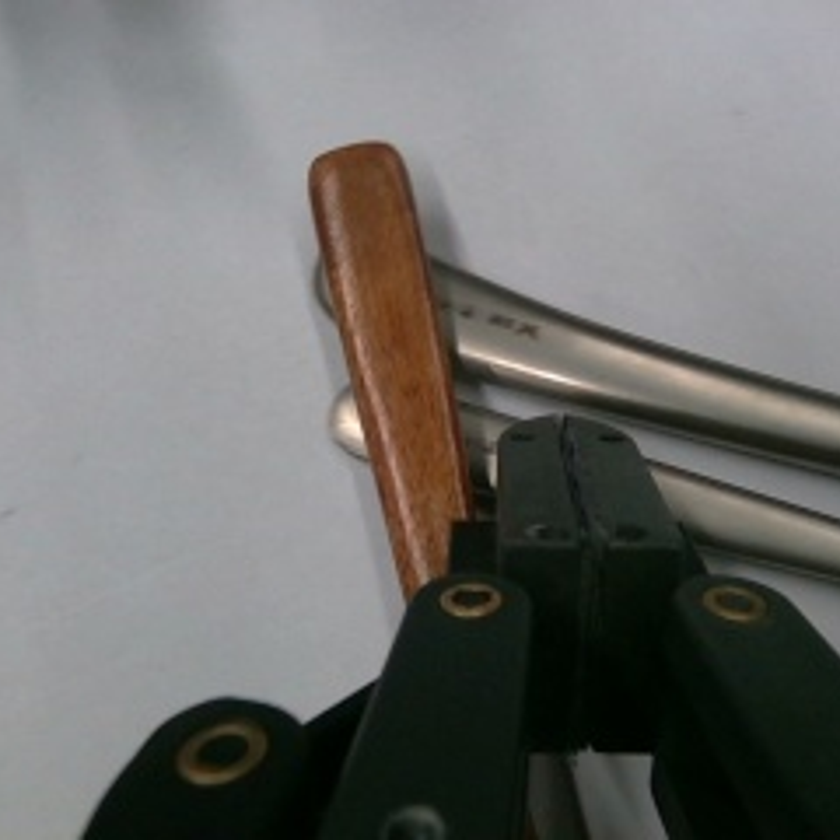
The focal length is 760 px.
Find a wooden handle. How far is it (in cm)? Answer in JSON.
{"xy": [390, 351], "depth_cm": 9.3}
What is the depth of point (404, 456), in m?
0.090
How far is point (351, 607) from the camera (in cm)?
10.9
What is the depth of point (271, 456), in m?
0.118
